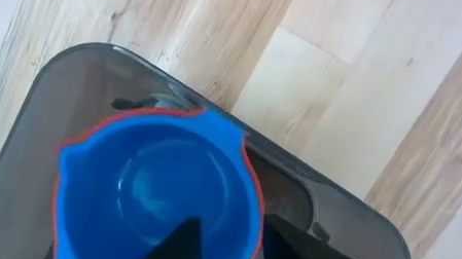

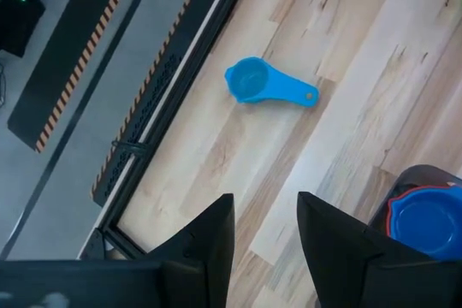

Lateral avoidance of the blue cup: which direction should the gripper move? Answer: left
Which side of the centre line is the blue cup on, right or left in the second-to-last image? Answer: left
